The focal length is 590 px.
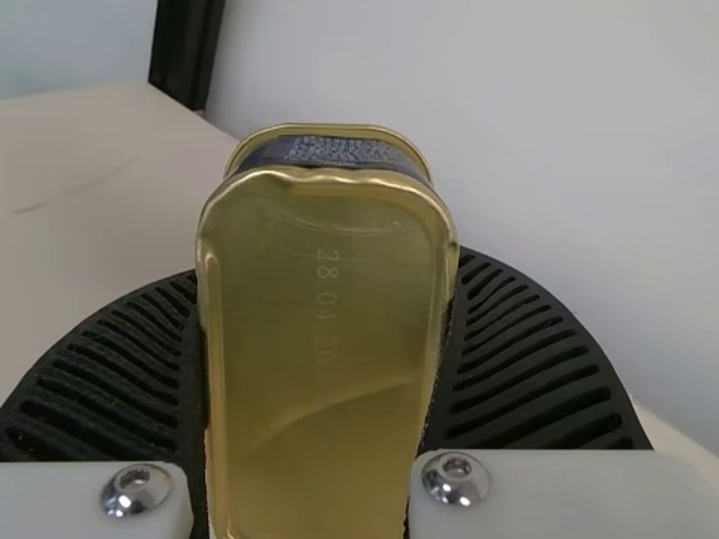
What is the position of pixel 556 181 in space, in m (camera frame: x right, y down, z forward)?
(0.141, -0.063, 0.417)

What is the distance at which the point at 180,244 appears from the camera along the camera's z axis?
0.377 meters

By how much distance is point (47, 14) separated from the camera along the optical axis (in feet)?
1.839

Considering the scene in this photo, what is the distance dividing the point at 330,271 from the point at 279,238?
1.0 centimetres

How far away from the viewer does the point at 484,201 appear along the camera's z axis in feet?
1.471

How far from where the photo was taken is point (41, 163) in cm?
39.5

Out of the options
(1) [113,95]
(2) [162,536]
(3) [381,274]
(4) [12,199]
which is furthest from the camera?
(1) [113,95]

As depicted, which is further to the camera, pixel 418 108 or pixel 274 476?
pixel 418 108

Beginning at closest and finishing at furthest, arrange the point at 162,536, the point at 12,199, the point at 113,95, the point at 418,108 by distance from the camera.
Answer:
the point at 162,536
the point at 12,199
the point at 418,108
the point at 113,95

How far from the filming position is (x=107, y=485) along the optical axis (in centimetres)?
6.2

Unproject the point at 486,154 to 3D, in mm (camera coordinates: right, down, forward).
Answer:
(94, -85, 437)

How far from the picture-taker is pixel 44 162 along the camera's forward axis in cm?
39.7

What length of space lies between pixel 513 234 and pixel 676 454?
0.185 metres

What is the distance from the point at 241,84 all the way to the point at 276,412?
473 millimetres

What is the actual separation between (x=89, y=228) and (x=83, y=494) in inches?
13.14

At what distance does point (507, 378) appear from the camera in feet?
0.277

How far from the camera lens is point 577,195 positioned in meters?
0.413

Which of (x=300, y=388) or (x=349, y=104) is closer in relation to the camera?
(x=300, y=388)

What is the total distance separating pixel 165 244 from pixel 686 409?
1.239ft

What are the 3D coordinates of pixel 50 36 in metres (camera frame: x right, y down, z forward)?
(-0.301, -0.226, 0.570)

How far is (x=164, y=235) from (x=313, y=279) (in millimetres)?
303

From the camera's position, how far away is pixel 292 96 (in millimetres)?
507
